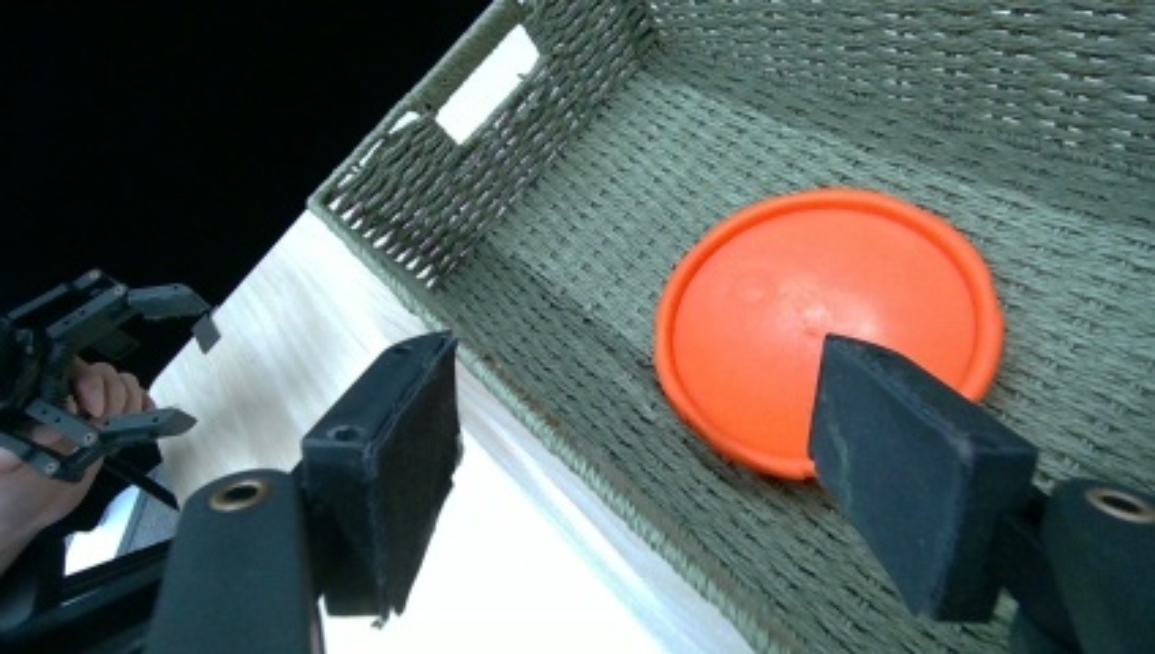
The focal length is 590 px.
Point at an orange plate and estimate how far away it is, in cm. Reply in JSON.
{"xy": [832, 260], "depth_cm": 28.9}
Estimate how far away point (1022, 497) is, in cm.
6.6
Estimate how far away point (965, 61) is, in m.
0.270
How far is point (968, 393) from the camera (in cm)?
22.9
